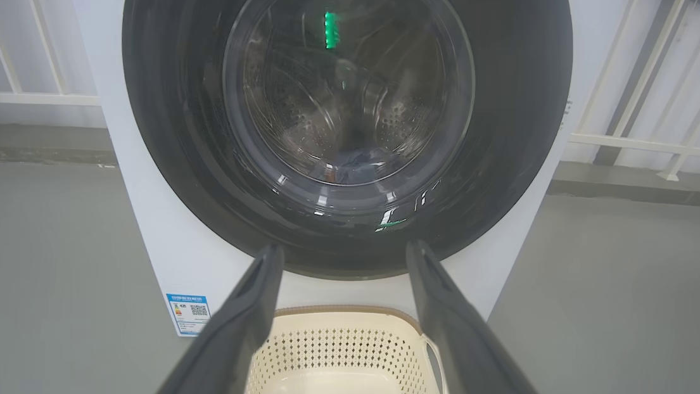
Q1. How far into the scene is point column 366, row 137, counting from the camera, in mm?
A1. 421

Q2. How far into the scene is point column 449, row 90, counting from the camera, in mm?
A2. 363

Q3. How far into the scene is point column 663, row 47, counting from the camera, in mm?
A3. 1006

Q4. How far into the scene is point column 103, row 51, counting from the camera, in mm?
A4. 323

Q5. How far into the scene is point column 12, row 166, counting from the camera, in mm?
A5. 979

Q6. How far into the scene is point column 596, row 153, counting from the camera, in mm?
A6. 1314

